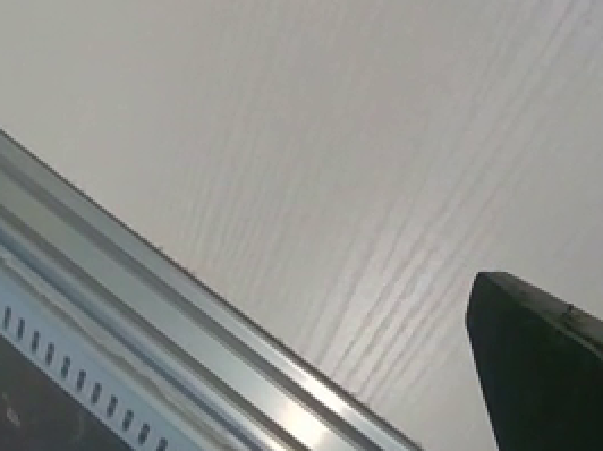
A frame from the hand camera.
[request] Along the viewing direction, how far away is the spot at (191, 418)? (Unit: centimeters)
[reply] about 41.7 centimeters
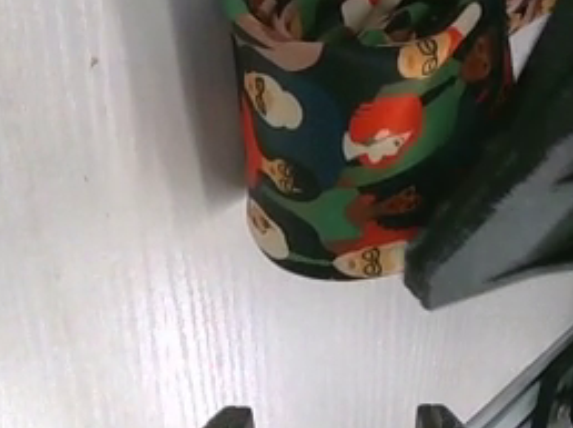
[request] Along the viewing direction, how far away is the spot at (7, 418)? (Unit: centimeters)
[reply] about 19.7 centimeters
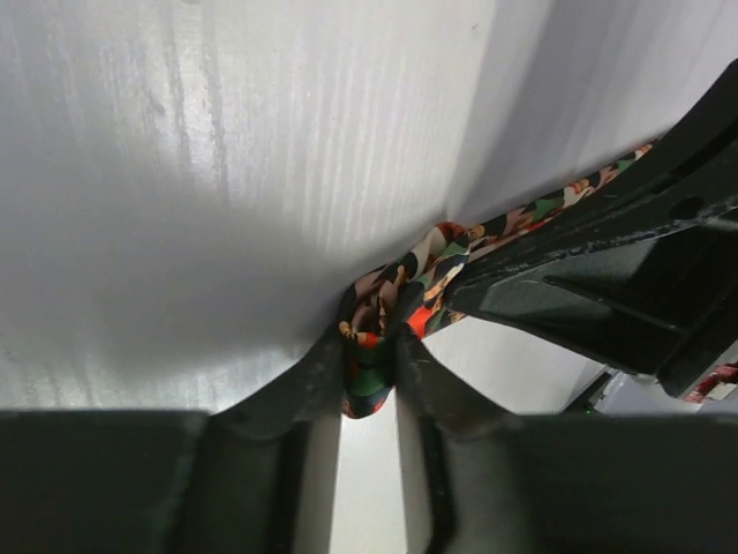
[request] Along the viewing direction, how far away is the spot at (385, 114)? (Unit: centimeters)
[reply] about 11.6 centimeters
